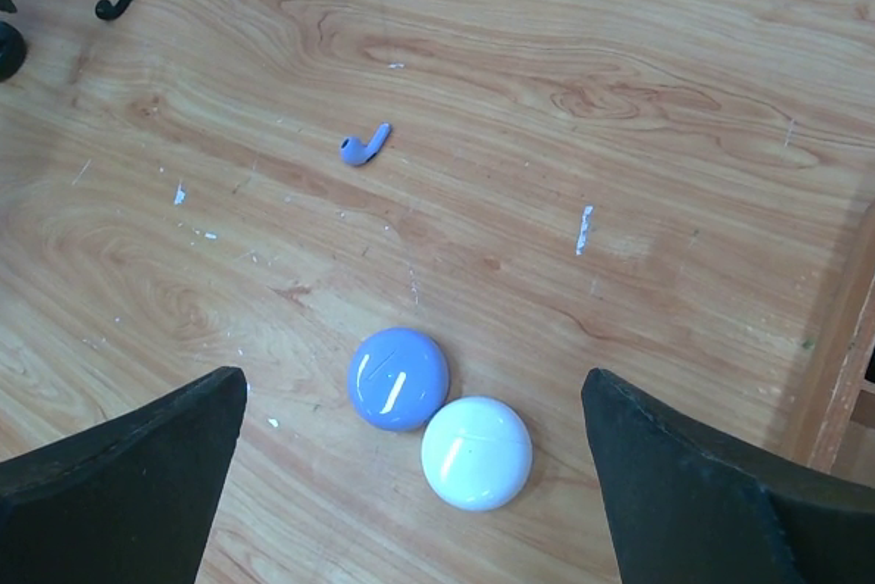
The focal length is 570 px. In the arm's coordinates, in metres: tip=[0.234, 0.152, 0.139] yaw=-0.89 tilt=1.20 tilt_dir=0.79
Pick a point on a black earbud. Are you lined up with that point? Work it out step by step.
Black earbud: pixel (106, 11)
Spot straight below the gripper: (492, 429)
Error right in the picture ≈ -0.285 m
Error up in the picture ≈ 0.320 m
Picture right, in the arm's axes = (cos(yaw), sin(yaw)) = (cos(-0.89), sin(-0.89)) = (0.629, -0.777)
Picture up, in the arm's axes = (-sin(yaw), cos(yaw)) = (0.777, 0.629)
Move = error right × picture right + error up × picture up = -0.285 × (0.629, -0.777) + 0.320 × (0.777, 0.629) = (0.069, 0.423) m
Goal = tip + move = (0.234, 0.152) + (0.069, 0.423) = (0.303, 0.575) m
Distance to move = √(0.069² + 0.423²) = 0.429 m
Lined up (within 0.02 m)? 0.429 ≥ 0.02, so no
